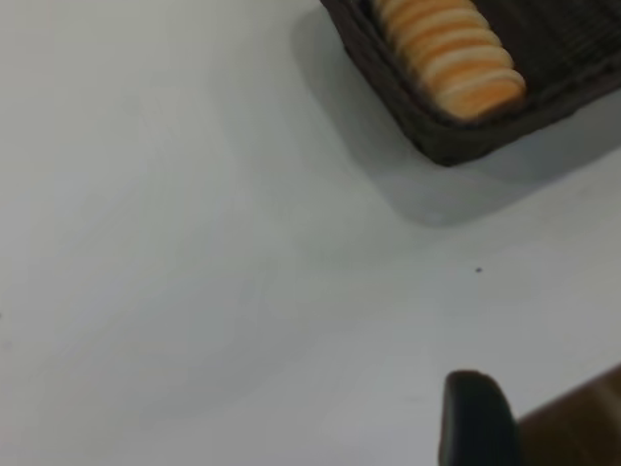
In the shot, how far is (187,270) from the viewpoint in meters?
0.52

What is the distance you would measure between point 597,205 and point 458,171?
0.09 m

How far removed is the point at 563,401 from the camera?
46.7 cm

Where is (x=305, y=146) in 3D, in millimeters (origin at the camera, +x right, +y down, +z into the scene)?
(-4, -59, 548)

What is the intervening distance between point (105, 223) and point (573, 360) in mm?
305

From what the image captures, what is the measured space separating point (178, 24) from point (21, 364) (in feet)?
0.87

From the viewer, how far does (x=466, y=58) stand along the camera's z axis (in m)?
0.48

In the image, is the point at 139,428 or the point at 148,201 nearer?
the point at 139,428

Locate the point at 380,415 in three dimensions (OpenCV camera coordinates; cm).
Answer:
(4.1, 10.6, 46.8)

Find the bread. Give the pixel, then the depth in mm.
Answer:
(448,37), 495 mm

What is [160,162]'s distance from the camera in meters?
0.55

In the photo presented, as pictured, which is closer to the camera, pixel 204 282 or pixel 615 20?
pixel 204 282

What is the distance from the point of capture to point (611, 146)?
53.3 cm

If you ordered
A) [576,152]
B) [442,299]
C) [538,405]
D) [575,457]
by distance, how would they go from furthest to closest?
1. [575,457]
2. [576,152]
3. [442,299]
4. [538,405]

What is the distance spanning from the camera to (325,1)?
493mm

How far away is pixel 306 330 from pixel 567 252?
169mm

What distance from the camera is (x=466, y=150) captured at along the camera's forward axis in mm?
494

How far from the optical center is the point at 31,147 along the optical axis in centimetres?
56.0
